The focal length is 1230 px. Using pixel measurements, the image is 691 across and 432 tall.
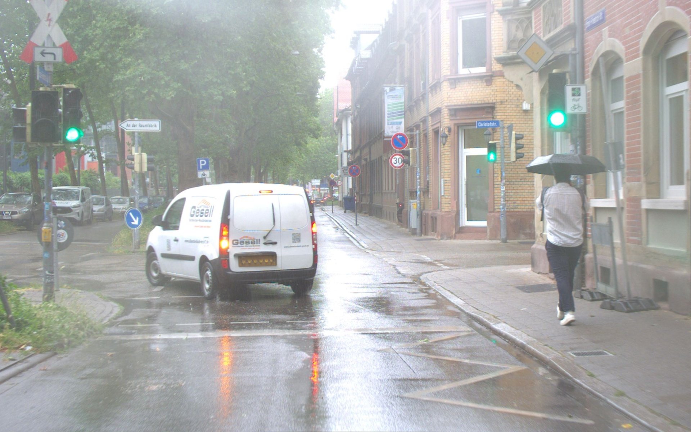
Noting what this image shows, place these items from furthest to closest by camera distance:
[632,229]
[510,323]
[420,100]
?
1. [420,100]
2. [632,229]
3. [510,323]

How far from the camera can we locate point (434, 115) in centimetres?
4172

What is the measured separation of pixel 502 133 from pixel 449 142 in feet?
14.2

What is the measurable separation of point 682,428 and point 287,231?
11.5 meters

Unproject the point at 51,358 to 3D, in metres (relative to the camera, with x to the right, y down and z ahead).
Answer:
(-2.86, 1.43, 12.08)

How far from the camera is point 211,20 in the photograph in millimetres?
50645

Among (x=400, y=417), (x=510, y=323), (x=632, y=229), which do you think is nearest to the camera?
(x=400, y=417)

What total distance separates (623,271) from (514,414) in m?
6.44

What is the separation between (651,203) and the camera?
50.6ft

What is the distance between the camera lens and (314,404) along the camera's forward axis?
19125mm

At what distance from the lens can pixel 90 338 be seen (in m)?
13.7

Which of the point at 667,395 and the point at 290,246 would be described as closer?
the point at 667,395

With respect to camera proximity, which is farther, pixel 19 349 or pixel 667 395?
pixel 19 349

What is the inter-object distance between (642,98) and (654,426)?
332 inches

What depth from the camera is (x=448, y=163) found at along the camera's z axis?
40.2m

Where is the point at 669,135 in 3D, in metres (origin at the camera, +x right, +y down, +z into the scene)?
(4.02, -0.94, 15.16)

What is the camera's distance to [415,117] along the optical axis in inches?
1973

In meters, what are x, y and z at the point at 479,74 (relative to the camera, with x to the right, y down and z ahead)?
(4.03, -4.02, 36.35)

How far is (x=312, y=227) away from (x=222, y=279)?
161cm

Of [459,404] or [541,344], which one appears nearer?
[459,404]

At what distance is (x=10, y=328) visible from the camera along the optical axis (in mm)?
12928

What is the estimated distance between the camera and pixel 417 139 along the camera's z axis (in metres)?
41.1

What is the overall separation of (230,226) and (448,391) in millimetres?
9601
